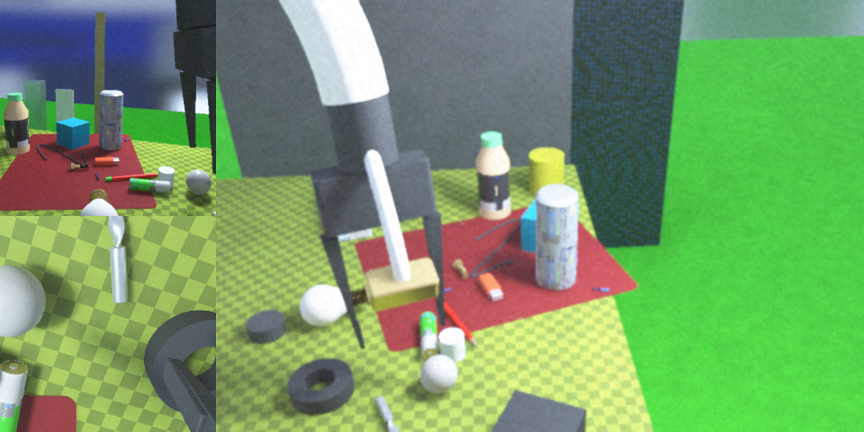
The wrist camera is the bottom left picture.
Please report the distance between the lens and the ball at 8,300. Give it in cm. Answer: 12.3 cm
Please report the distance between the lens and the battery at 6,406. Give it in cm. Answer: 16.6 cm
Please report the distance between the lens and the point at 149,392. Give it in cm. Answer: 19.9 cm
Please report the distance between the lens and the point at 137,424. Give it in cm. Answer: 20.8 cm
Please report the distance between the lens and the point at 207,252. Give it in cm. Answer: 17.0 cm
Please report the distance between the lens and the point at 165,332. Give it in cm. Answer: 17.2 cm
